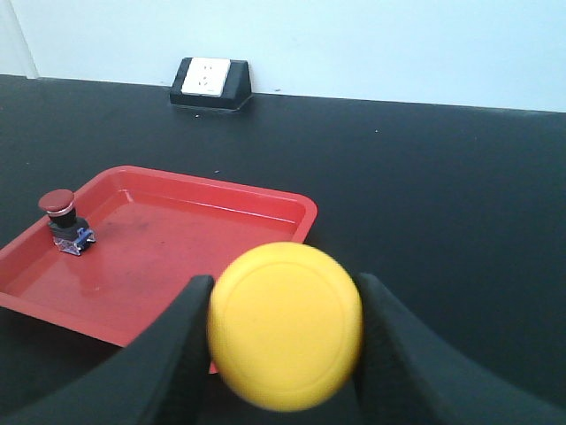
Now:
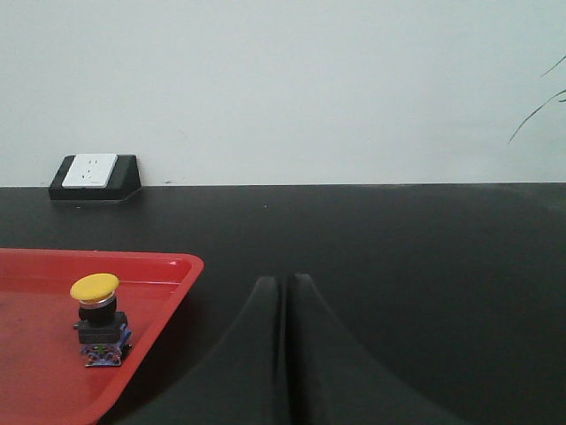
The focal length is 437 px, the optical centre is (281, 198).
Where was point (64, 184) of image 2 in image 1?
[183, 90]
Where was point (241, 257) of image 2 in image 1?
[351, 195]
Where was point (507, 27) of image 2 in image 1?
out of view
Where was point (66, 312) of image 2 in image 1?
[199, 239]
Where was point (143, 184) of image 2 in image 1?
[254, 91]
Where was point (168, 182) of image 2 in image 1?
[278, 90]
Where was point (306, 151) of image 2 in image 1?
[427, 67]
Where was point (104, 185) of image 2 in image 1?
[219, 94]
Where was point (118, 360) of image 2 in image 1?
hidden
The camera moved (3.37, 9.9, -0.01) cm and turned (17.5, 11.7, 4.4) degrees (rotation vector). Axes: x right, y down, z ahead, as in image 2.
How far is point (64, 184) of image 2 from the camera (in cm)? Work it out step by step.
In image 1: (183, 90)
Lens distortion: small
With the camera's turn undone = (183, 90) rotated by (-17.5, -11.7, -4.4) degrees = (83, 235)
Parallax in y = 235 − 184 = 51 px
Pixels from centre = 235 − 198 = 37 px
Depth = (focal length × move down − pixels from centre × move ahead) / parallax = (437 × 9.9 − 37 × (-0.01)) / 51 = (4326.3 − (-0.37)) / 51 = 4326.67 / 51 = 84.8 cm
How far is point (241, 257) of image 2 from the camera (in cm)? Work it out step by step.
In image 1: (351, 195)
Lens distortion: small
With the camera's turn undone = (351, 195) rotated by (-17.5, -11.7, -4.4) degrees = (266, 330)
Parallax in y = 330 − 257 = 73 px
Pixels from centre = 330 − 198 = 132 px
Depth = (focal length × move down − pixels from centre × move ahead) / parallax = (437 × 9.9 − 132 × (-0.01)) / 73 = (4326.3 − (-1.32)) / 73 = 4327.62 / 73 = 59.3 cm
